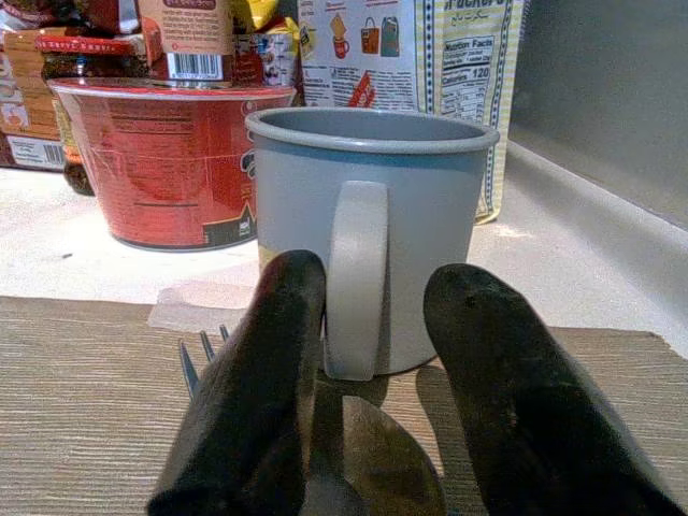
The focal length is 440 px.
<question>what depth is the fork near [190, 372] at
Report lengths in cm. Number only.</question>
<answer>14.3</answer>
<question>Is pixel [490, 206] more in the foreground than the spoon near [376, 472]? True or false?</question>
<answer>false</answer>
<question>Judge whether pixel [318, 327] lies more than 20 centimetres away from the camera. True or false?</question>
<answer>false</answer>
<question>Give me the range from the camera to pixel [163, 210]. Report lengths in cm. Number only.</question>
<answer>22.3</answer>
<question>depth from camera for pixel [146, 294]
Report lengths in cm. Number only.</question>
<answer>19.1</answer>
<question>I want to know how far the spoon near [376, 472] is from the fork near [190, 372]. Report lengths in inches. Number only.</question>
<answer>2.8</answer>
